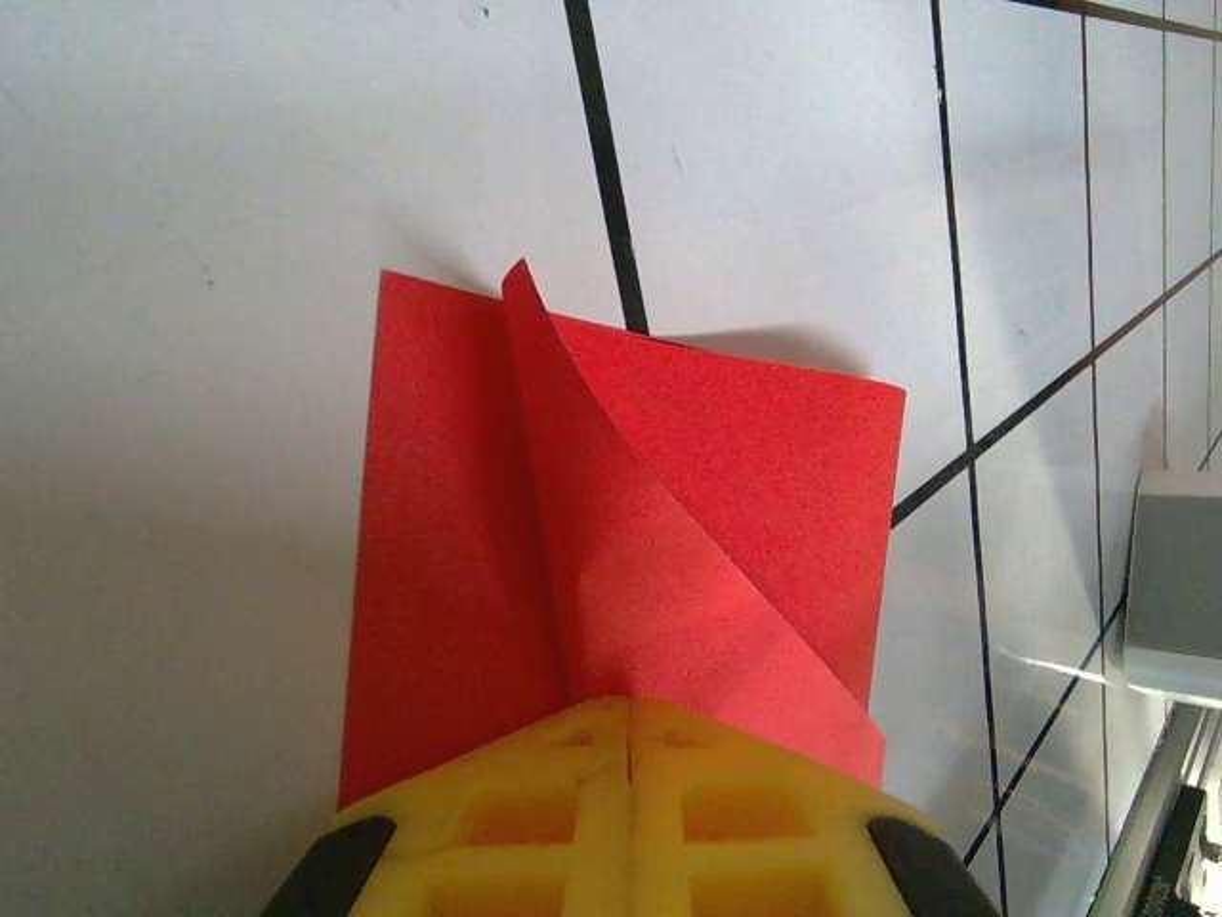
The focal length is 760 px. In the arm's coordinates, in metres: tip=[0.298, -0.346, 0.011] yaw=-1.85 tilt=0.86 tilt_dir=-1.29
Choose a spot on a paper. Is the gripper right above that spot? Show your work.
Paper: pixel (604, 511)
Spot straight below the gripper: (597, 729)
Offset right in the picture ≈ -0.002 m
Offset up in the picture ≈ 0.029 m
Picture right, in the arm's axes = (cos(yaw), sin(yaw)) = (cos(-1.85), sin(-1.85)) = (-0.276, -0.961)
Picture up, in the arm's axes = (-sin(yaw), cos(yaw)) = (0.961, -0.276)
Move = offset right × picture right + offset up × picture up = -0.002 × (-0.276, -0.961) + 0.029 × (0.961, -0.276) = (0.028, -0.006) m
New position = tip + move = (0.298, -0.346) + (0.028, -0.006) = (0.326, -0.352) m
Distance to move = √(0.028² + (-0.006)²) = 0.029 m
Lined up (within 0.02 m)? 0.029 ≥ 0.02, so no
